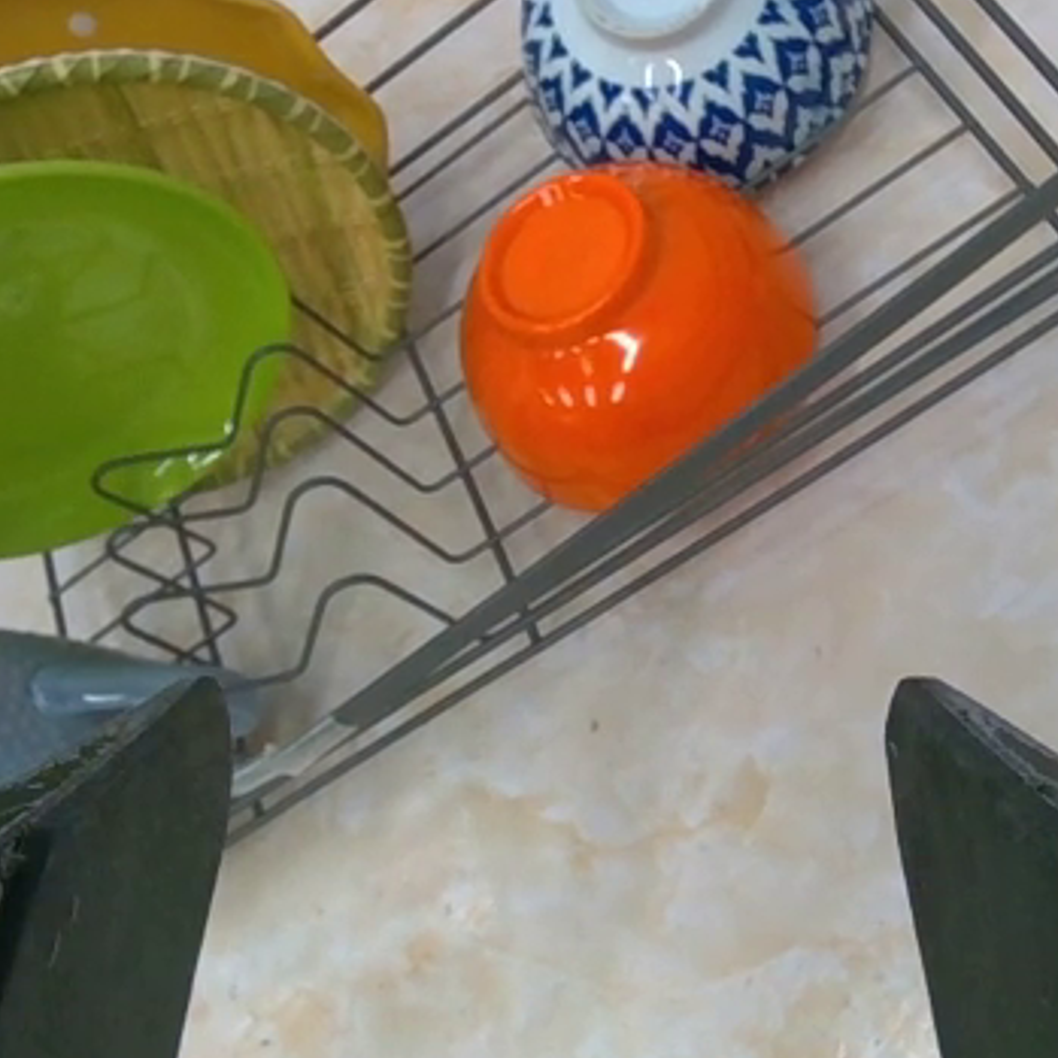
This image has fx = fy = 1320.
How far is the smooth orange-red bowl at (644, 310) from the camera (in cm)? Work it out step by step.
Physical span ≈ 9.8 cm
Edges: (481, 414), (758, 212)
Apparent span = √((758 − 481)² + (414 − 212)²) = 343 px
Depth = focal length × physical span / apparent span = 1320 × 9.8 / 343 = 37.7 cm
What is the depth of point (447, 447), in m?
0.460
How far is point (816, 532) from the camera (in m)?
0.394
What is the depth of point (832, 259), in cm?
42.3
